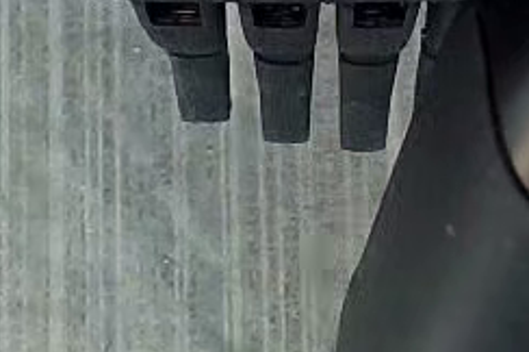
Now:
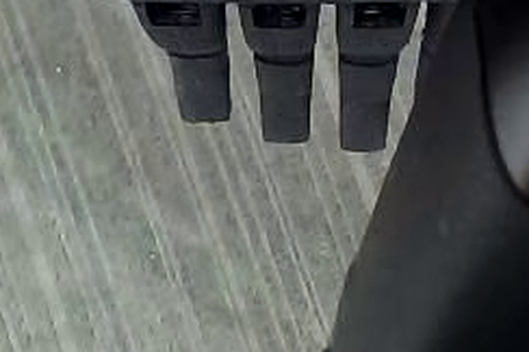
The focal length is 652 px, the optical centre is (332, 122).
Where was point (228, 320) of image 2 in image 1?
[220, 348]
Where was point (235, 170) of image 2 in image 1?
[273, 202]
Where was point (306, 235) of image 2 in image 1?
[323, 288]
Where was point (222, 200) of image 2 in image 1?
[251, 228]
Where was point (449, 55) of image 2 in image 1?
on the gripper
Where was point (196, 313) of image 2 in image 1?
[190, 332]
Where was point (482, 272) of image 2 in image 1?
on the gripper
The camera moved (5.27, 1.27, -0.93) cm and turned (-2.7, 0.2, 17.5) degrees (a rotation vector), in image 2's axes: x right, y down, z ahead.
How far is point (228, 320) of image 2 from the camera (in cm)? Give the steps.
In image 1: (220, 348)
Lens distortion: small
With the camera's turn undone = (220, 348) rotated by (2.7, -0.2, -17.5) degrees = (287, 338)
Parallax in x = 287 − 228 = 59 px
Pixels from centre = 287 − 332 = -45 px
Depth = (focal length × move right − pixels from centre × move ahead) / parallax = (652 × 5.27 − (-45) × (-0.93)) / 59 = (3436.04 − 41.85) / 59 = 3394.19 / 59 = 57.5 cm
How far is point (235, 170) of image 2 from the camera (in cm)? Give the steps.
In image 1: (273, 202)
Lens distortion: small
With the camera's turn undone = (273, 202) rotated by (2.7, -0.2, -17.5) degrees = (293, 186)
Parallax in x = 293 − 235 = 58 px
Pixels from centre = 293 − 332 = -39 px
Depth = (focal length × move right − pixels from centre × move ahead) / parallax = (652 × 5.27 − (-39) × (-0.93)) / 58 = (3436.04 − 36.27) / 58 = 3399.77 / 58 = 58.6 cm
